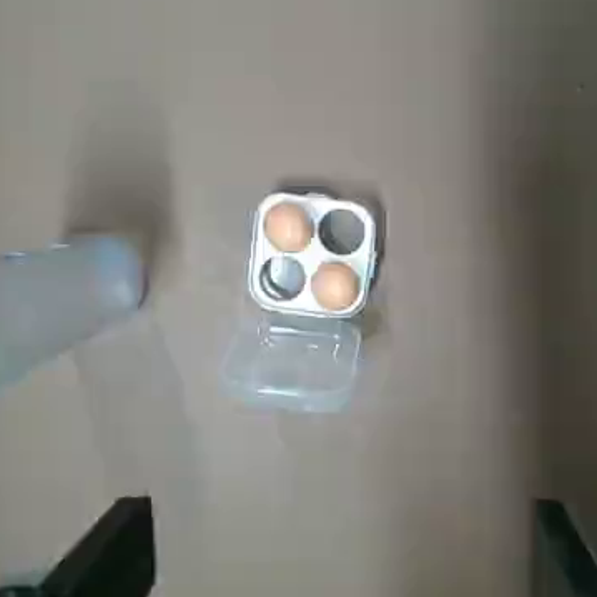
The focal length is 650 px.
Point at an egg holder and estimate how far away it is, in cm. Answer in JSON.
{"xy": [280, 275], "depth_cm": 58.2}
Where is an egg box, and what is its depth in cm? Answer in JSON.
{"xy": [313, 261], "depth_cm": 56.5}
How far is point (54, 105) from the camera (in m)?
0.571
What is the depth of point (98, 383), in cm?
61.7
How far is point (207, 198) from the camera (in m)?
0.584
